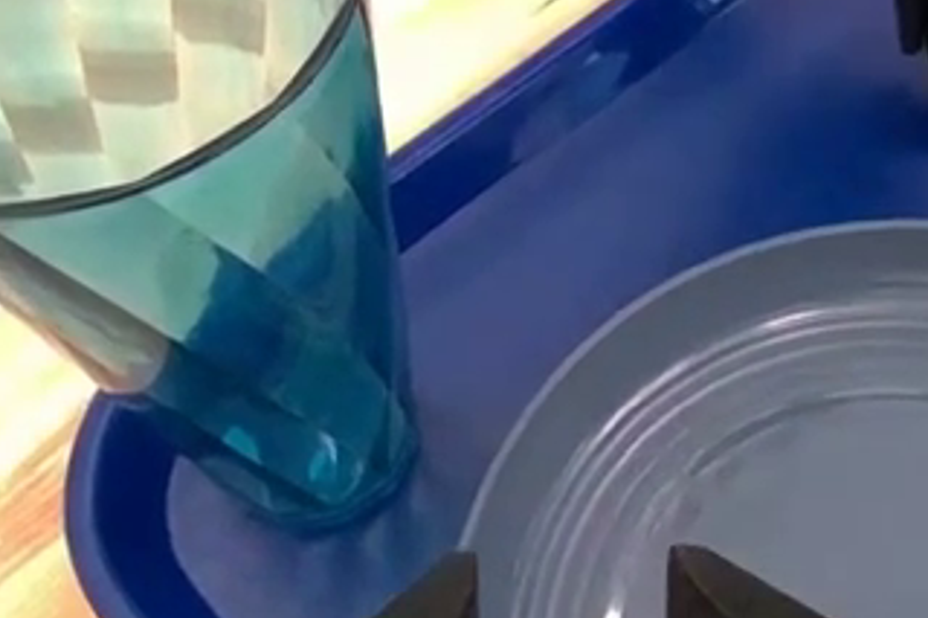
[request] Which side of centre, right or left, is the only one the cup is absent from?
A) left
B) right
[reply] B
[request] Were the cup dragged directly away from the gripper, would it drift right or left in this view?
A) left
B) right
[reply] A
